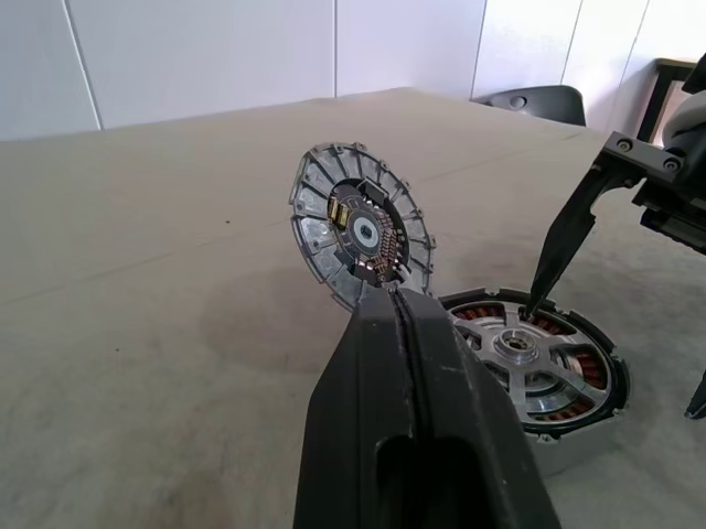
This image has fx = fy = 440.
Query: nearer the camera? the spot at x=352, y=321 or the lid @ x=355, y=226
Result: The spot at x=352, y=321
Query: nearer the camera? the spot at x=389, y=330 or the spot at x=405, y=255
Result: The spot at x=389, y=330
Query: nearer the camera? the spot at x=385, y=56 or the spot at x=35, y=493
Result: The spot at x=35, y=493
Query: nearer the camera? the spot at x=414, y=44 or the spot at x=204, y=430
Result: The spot at x=204, y=430
